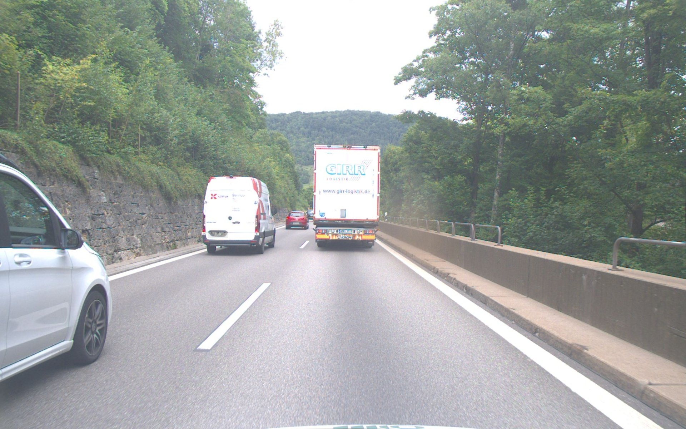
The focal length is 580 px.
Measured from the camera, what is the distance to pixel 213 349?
6.52 m

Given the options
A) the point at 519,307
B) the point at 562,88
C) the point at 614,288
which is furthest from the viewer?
the point at 562,88

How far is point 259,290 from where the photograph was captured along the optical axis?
1106 centimetres

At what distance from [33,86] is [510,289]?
1178 centimetres

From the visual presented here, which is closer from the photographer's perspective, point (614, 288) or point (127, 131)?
point (614, 288)

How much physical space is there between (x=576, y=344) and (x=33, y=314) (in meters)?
5.30

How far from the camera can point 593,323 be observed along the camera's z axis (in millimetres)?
7401

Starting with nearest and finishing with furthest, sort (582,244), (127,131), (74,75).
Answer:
(74,75), (127,131), (582,244)

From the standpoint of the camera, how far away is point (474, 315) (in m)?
8.61

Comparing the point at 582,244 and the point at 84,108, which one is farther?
the point at 582,244

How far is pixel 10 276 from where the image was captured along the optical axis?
4.22m

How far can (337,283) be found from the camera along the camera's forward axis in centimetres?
1233

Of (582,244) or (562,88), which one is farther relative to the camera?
(562,88)

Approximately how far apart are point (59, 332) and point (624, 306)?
19.3 feet

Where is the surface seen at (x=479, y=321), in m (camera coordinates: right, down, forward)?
(1.84, 1.48, 8.12)

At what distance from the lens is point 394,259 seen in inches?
747

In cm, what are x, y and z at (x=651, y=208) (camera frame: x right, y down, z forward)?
(1182, -7, 2248)

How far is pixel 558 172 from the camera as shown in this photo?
32.9m

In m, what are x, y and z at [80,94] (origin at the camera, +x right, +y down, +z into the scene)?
(-7.04, -2.91, 15.12)

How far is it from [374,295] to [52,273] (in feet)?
21.4

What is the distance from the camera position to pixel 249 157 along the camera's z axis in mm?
46095

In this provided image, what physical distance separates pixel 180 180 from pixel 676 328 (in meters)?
21.5

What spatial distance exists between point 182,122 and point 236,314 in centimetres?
1823
